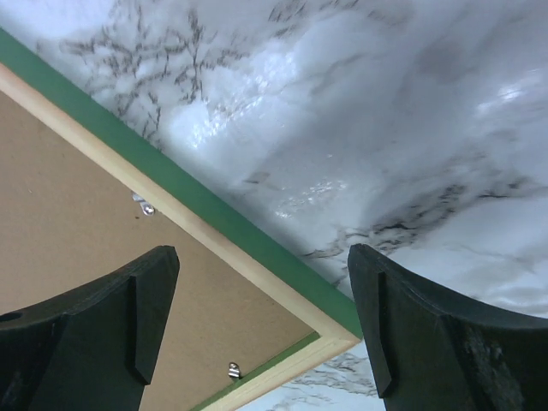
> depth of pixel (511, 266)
14.5 centimetres
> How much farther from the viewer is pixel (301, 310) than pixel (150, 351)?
5.9 centimetres
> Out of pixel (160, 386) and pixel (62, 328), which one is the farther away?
pixel (160, 386)
